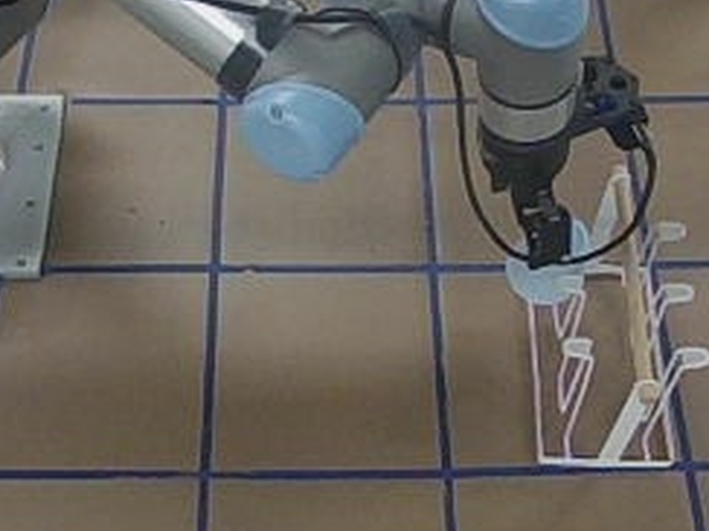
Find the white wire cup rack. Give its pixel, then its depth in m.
(602, 369), 1.107 m
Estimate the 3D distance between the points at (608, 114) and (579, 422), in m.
0.351
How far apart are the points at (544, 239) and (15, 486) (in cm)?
56.1
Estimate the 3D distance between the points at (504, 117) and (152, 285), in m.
0.485
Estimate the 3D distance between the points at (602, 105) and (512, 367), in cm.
34.3
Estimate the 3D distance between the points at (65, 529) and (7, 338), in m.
0.226
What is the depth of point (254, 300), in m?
1.156
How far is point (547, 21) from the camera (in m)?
0.725
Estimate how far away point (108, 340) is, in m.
1.133
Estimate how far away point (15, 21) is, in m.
1.112
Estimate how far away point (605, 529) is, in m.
1.026
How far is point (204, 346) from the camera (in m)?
1.126
